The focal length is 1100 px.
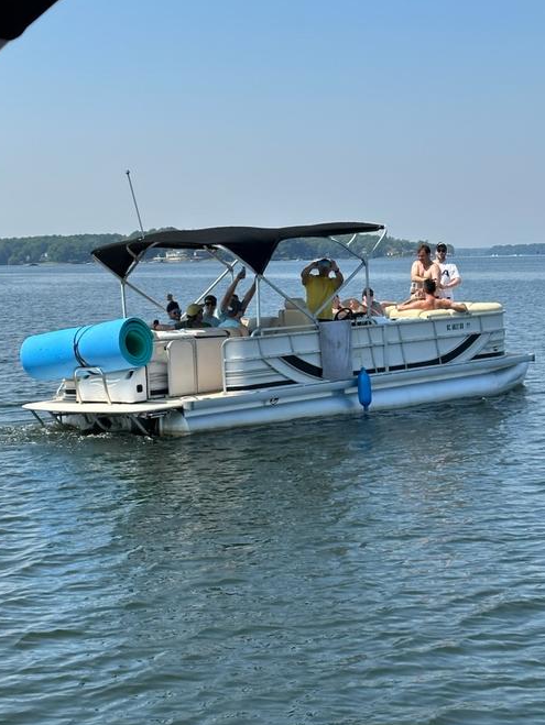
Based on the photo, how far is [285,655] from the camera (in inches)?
316

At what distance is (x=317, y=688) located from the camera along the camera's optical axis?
745cm

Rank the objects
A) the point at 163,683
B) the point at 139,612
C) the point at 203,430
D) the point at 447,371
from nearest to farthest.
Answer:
the point at 163,683, the point at 139,612, the point at 203,430, the point at 447,371

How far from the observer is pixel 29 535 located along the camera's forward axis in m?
11.5

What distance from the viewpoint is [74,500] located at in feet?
42.7

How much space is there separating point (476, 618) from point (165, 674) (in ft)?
8.26

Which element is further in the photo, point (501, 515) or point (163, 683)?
point (501, 515)

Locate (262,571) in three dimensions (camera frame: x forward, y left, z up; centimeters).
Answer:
(999, 9, -190)

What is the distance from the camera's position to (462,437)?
16.6 m

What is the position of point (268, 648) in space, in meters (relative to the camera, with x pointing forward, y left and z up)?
(8.16, 0.03, -2.13)

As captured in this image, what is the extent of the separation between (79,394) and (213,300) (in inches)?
111

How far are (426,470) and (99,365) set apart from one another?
509 centimetres

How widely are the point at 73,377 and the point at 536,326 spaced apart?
28040 mm

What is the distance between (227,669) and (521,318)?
40.7 meters

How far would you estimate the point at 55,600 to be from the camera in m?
9.33

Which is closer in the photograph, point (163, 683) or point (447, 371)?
point (163, 683)

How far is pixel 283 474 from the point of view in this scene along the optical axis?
46.7 ft

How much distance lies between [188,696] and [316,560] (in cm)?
313

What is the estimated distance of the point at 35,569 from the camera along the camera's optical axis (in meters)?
10.2

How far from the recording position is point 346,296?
66.4m

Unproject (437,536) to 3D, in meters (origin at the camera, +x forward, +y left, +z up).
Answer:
(10.98, -1.65, -1.73)

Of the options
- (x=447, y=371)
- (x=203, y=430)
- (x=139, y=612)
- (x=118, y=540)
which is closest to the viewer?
(x=139, y=612)

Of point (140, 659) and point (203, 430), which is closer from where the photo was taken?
point (140, 659)
